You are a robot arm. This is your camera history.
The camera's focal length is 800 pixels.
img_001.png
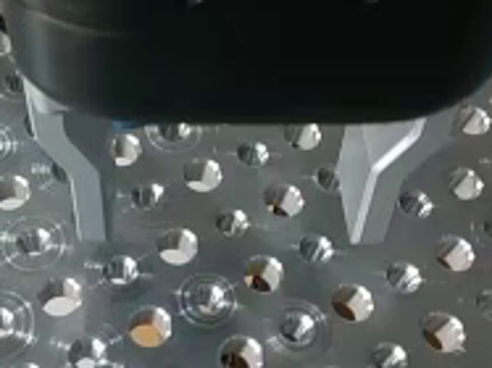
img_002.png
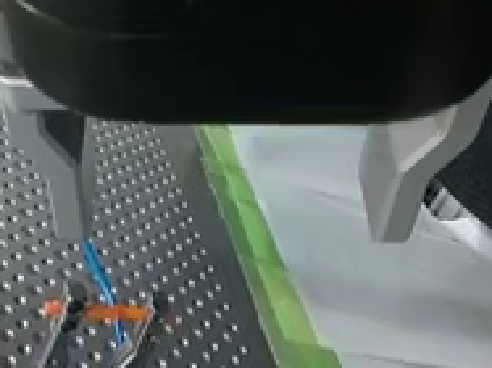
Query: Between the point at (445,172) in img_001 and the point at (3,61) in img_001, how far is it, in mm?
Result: 113
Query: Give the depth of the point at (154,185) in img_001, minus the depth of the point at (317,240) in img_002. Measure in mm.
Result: -490
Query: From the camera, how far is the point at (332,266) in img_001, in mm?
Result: 182
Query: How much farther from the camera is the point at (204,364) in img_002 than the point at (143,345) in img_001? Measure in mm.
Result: 307
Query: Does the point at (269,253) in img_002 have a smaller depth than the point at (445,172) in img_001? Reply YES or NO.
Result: NO.
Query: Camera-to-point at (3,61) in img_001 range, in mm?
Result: 196
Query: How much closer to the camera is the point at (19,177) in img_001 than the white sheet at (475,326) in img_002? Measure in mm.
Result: 482
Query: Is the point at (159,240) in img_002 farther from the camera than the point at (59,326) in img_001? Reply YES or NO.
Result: YES.
